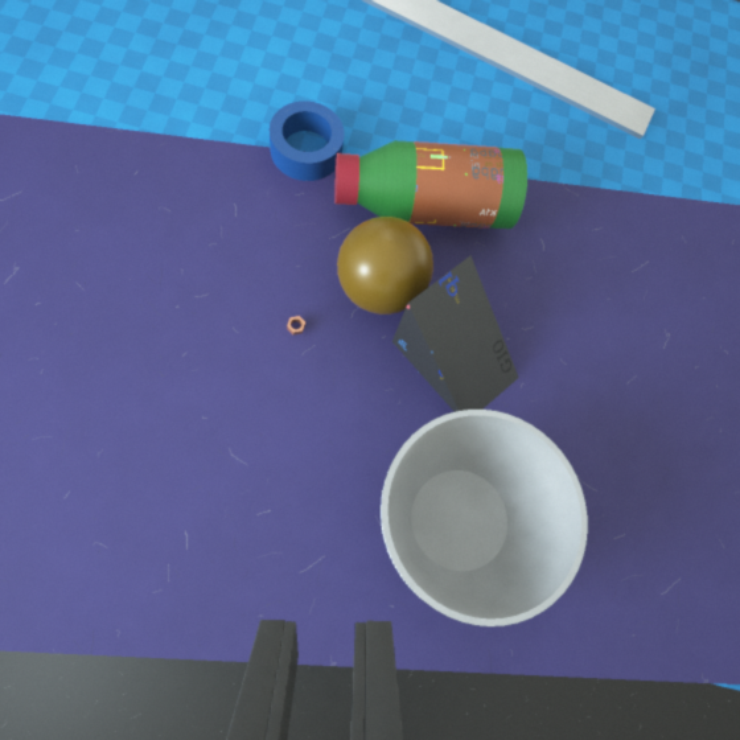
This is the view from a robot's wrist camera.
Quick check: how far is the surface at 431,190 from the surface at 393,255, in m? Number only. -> 0.060
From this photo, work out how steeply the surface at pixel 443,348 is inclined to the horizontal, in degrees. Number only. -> 40
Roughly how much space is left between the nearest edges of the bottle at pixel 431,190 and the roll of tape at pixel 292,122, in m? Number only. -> 0.007
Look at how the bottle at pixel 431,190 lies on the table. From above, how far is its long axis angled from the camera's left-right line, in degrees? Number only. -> 1
